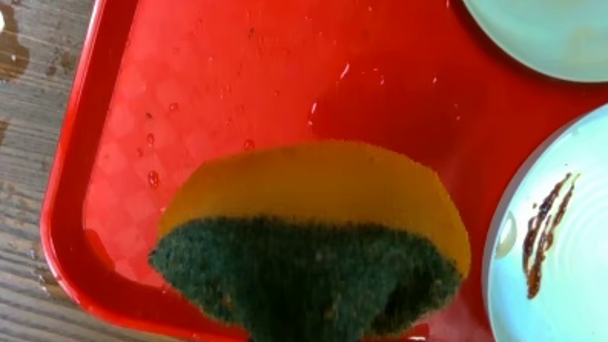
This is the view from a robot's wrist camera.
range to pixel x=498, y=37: 0.24 meters
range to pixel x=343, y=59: 0.23 meters
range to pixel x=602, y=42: 0.25 meters
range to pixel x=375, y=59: 0.24 meters
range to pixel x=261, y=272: 0.07 meters
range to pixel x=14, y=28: 0.20 meters
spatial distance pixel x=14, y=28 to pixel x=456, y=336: 0.27 meters
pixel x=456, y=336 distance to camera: 0.28 meters
